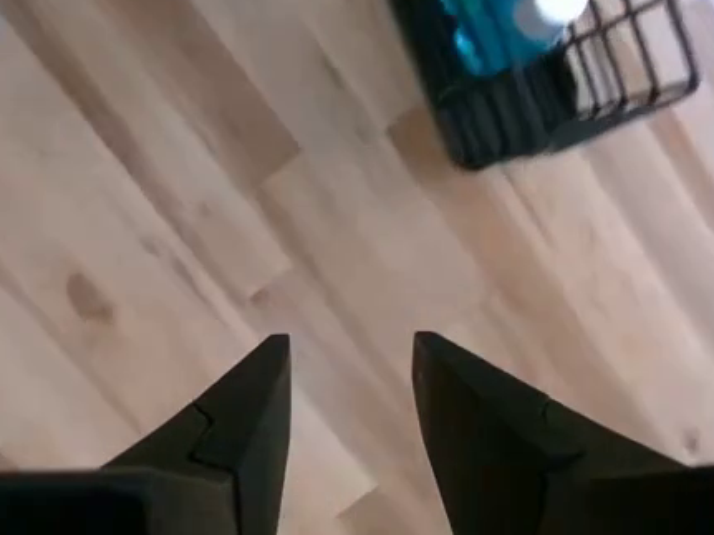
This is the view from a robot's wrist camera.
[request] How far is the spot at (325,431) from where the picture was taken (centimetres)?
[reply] 32.9 centimetres.
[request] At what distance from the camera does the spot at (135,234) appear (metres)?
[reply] 0.295 metres.
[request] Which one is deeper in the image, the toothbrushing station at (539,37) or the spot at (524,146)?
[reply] The spot at (524,146).
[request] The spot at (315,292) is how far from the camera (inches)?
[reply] 12.5 inches.
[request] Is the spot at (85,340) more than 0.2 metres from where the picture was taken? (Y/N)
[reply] Y.
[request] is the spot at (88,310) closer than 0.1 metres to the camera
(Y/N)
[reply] N.
